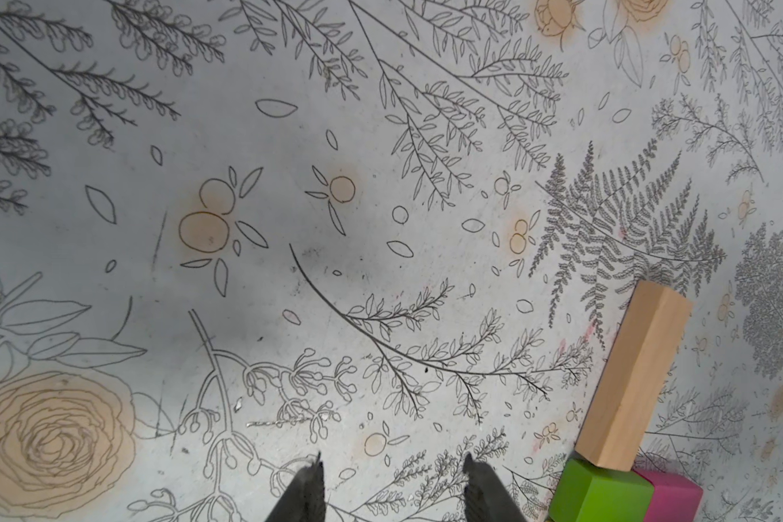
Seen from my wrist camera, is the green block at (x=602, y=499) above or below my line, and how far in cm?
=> down 9.7 cm
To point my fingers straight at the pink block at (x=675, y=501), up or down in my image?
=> down
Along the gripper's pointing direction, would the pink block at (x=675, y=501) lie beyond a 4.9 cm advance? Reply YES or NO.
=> YES
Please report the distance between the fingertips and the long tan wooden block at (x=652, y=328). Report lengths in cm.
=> 15.8 cm
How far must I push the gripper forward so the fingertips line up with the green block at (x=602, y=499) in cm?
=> 5.9 cm
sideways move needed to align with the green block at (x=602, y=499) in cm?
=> right 10.6 cm
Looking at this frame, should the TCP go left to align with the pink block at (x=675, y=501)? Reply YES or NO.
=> NO
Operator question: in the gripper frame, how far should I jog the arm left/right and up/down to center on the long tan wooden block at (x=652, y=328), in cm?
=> right 12.7 cm and down 2.4 cm
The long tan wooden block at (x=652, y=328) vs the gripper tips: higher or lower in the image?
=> higher
